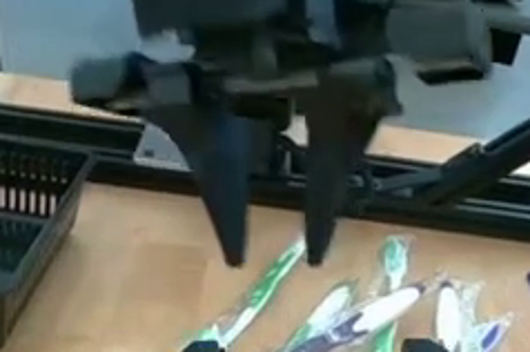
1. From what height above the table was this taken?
27.2 cm.
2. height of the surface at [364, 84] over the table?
17.0 cm.
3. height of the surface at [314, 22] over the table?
18.8 cm.
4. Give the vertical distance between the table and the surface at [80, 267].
0.0 cm.
